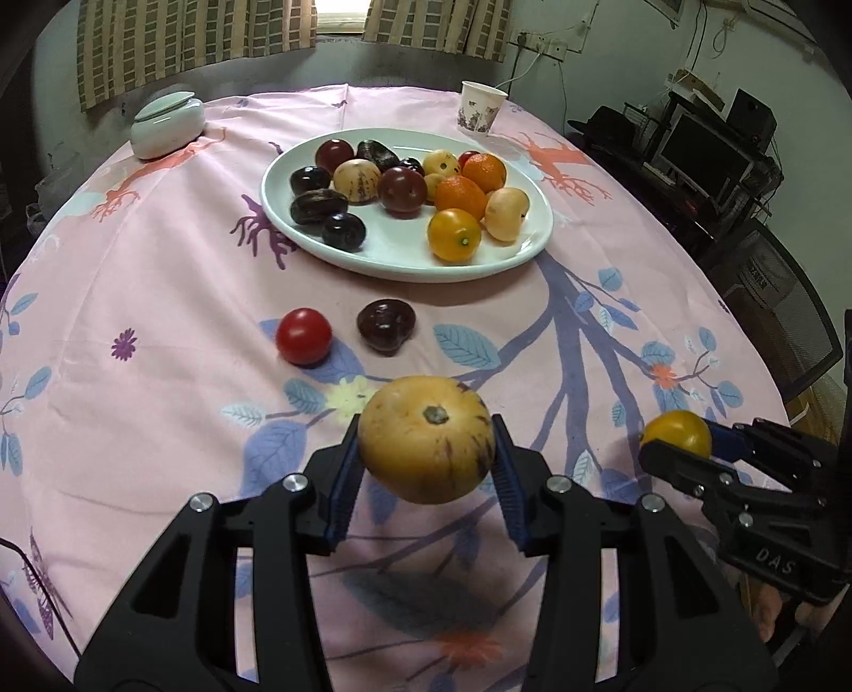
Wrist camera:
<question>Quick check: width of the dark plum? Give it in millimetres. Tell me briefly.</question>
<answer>Looks like 30 mm.</answer>
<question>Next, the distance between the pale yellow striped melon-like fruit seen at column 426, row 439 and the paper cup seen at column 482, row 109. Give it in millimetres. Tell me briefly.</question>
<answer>Close to 491 mm.</answer>
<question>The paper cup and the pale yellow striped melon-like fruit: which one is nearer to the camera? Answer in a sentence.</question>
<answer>The nearer one is the pale yellow striped melon-like fruit.</answer>
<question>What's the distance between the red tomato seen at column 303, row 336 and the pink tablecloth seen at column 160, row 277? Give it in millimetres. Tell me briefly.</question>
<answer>Around 156 mm.</answer>
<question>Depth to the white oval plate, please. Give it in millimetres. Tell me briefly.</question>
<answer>Around 230 mm.</answer>
